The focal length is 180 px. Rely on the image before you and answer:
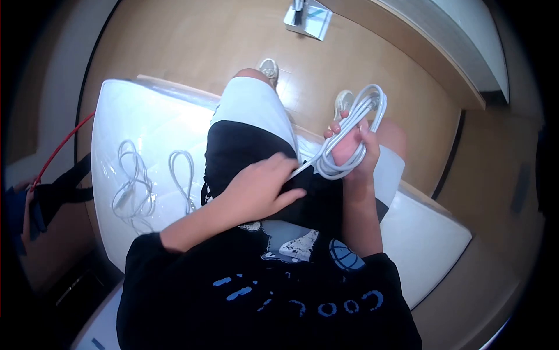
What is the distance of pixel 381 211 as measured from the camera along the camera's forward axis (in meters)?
0.375

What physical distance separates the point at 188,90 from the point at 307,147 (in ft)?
1.591

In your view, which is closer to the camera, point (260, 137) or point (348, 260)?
point (348, 260)

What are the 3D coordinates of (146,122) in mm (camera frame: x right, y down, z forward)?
(-434, -163, 461)

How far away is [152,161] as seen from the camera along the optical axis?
1.581 ft

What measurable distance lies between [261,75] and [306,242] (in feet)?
1.265

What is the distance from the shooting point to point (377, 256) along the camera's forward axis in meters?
0.317

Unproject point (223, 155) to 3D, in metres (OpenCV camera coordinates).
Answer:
(-0.105, -0.030, 0.334)

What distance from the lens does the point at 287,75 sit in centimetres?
84.6

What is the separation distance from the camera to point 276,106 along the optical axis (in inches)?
14.92

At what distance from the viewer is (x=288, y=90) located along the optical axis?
0.871 meters

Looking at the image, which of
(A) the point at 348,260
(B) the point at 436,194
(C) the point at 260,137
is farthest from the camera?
(B) the point at 436,194

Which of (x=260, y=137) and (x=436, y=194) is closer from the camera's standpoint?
(x=260, y=137)

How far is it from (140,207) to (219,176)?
468mm

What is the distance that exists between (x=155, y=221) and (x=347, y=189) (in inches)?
26.07

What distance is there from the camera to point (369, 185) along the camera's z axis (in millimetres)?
308

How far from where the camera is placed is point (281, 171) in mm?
276

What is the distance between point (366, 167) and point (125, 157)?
0.756 metres

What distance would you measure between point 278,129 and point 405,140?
120.4 cm

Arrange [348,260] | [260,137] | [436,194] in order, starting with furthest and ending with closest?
[436,194], [260,137], [348,260]

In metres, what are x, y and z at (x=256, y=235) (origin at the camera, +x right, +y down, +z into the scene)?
(-0.036, 0.107, 0.286)

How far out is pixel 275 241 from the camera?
11.57 inches
